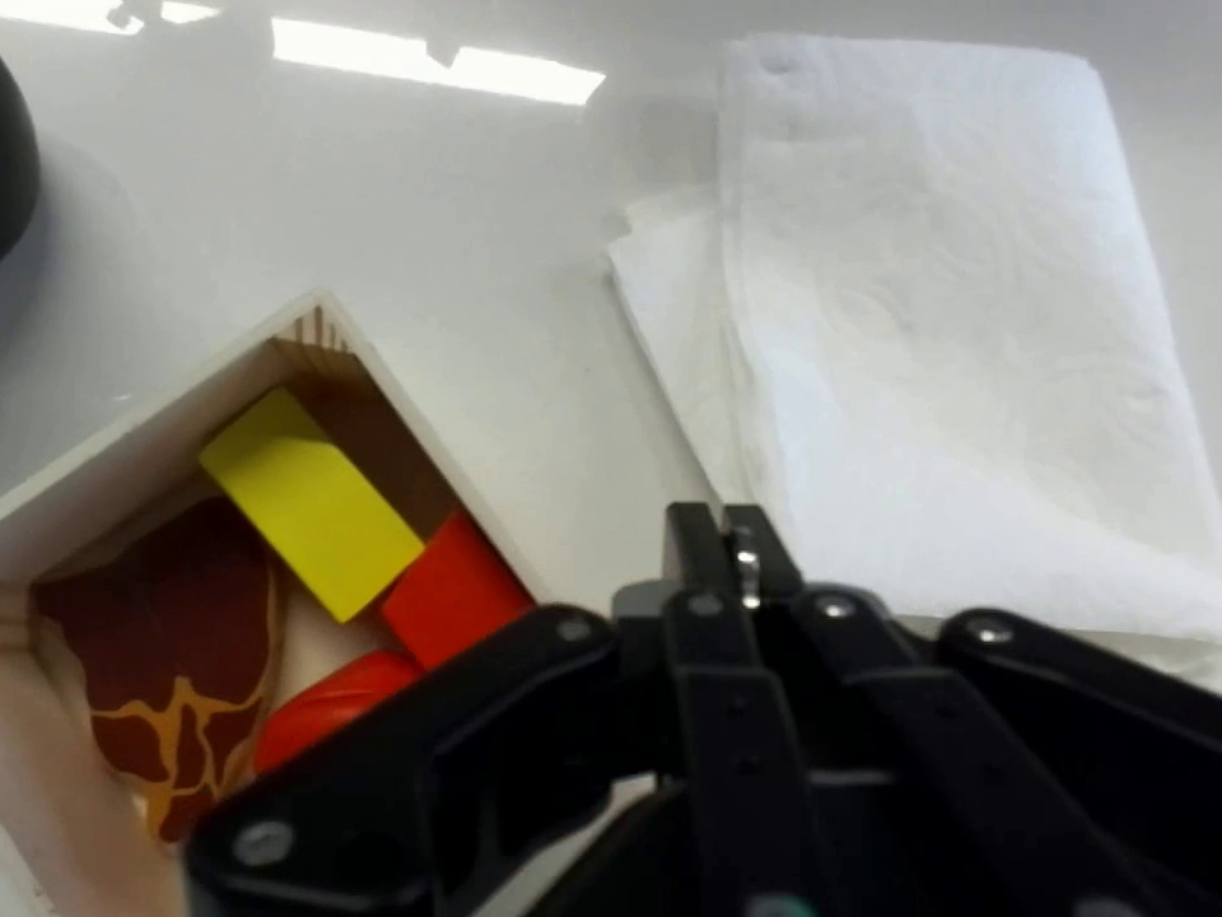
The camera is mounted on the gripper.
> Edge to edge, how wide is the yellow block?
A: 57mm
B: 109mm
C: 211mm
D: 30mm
D
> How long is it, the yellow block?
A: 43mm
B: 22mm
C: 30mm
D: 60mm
D
